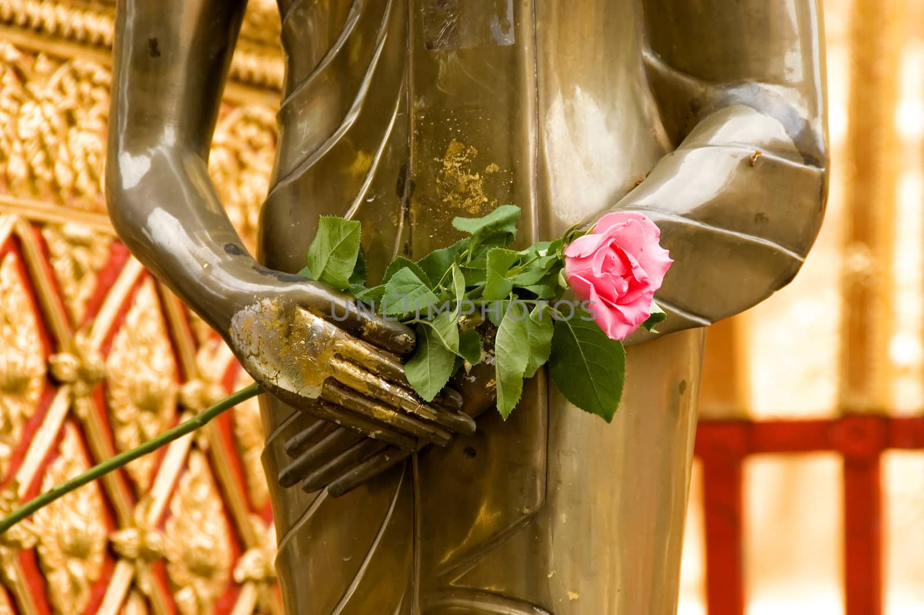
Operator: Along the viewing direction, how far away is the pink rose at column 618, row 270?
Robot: It's roughly 41.4 in from the lens.
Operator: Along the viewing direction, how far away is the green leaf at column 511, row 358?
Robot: It's roughly 42.9 in from the lens.
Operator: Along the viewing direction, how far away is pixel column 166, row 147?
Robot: It's roughly 49.8 in from the lens.
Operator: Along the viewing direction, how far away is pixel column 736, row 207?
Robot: It's roughly 46.0 in from the lens.
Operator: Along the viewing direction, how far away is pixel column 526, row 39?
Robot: It's roughly 47.3 in from the lens.
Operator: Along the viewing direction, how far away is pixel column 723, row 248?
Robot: It's roughly 45.9 in from the lens.
